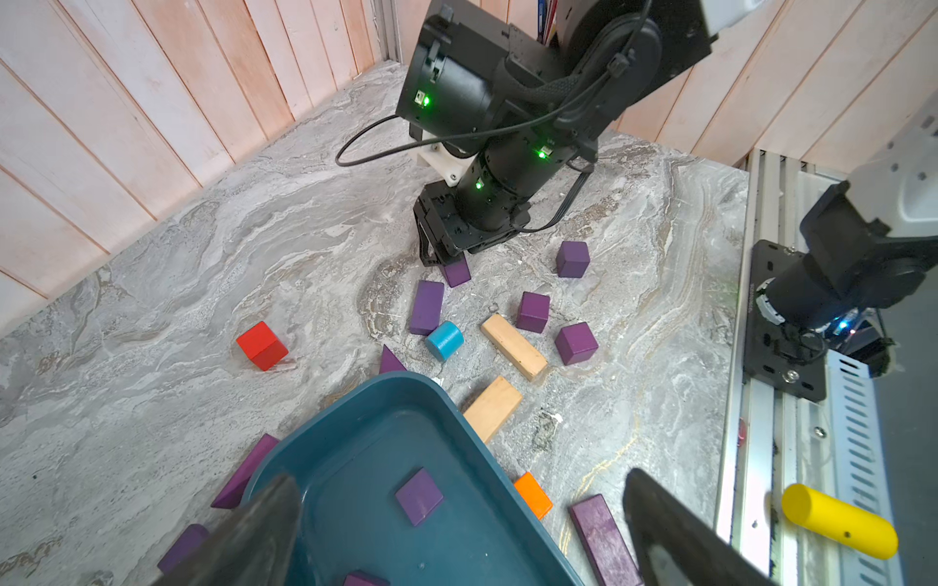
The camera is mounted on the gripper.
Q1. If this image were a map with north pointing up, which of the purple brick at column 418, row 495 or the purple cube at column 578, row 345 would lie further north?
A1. the purple cube

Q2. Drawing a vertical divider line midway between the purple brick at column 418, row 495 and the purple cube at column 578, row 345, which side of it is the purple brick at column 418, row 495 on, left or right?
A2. left

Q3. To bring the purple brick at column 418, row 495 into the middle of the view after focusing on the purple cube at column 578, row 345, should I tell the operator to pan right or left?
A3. left

